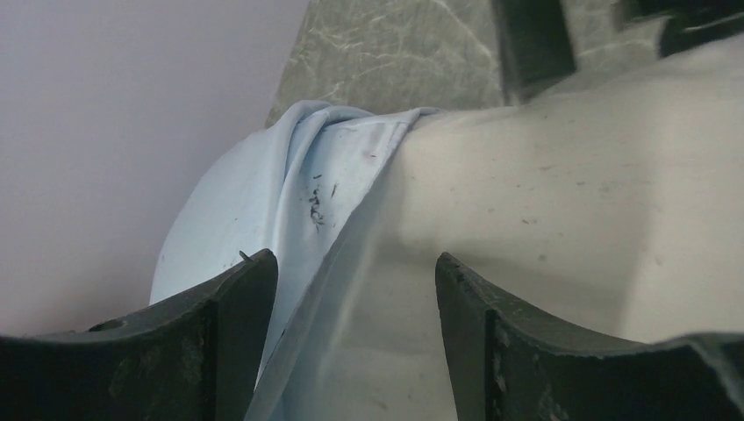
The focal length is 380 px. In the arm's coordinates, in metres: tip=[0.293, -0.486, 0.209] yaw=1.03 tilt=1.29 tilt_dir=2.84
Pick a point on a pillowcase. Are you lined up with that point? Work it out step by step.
Pillowcase: pixel (263, 202)
Where the gripper would land if it went straight down: (398, 267)
Error right in the image ≈ -0.072 m
Error up in the image ≈ 0.040 m
Image right, in the arm's axes = (cos(yaw), sin(yaw)) = (cos(1.03), sin(1.03)) = (0.515, 0.857)
Image up, in the arm's axes = (-sin(yaw), cos(yaw)) = (-0.857, 0.515)
Move = error right × image right + error up × image up = -0.072 × (0.515, 0.857) + 0.040 × (-0.857, 0.515) = (-0.071, -0.041) m
Goal = tip + move = (0.293, -0.486) + (-0.071, -0.041) = (0.222, -0.527) m
Distance to move = √((-0.071)² + (-0.041)²) = 0.082 m
Lined up (within 0.02 m)? 0.082 ≥ 0.02, so no
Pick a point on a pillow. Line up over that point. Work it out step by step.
Pillow: pixel (570, 192)
Where the gripper would land if it went straight down: (398, 267)
Error right in the image ≈ 0.073 m
Error up in the image ≈ 0.023 m
Image right, in the arm's axes = (cos(yaw), sin(yaw)) = (cos(1.03), sin(1.03)) = (0.515, 0.857)
Image up, in the arm's axes = (-sin(yaw), cos(yaw)) = (-0.857, 0.515)
Move = error right × image right + error up × image up = 0.073 × (0.515, 0.857) + 0.023 × (-0.857, 0.515) = (0.018, 0.074) m
Goal = tip + move = (0.293, -0.486) + (0.018, 0.074) = (0.311, -0.412) m
Distance to move = √(0.018² + 0.074²) = 0.076 m
Lined up already (within 0.02 m)? 0.076 ≥ 0.02, so no
